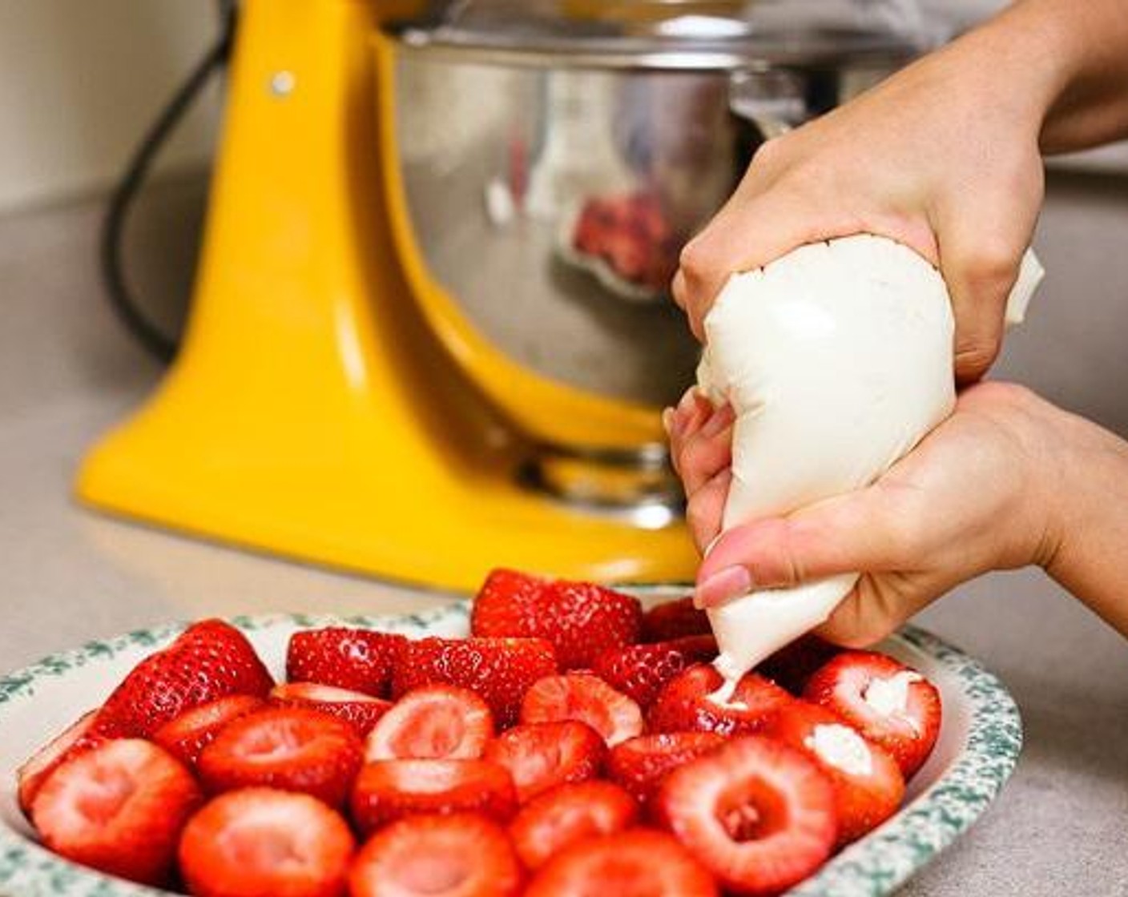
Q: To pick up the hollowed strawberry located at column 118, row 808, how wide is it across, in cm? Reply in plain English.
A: Just about 4.4 cm.
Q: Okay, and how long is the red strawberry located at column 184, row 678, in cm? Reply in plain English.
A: Maybe 5.0 cm.
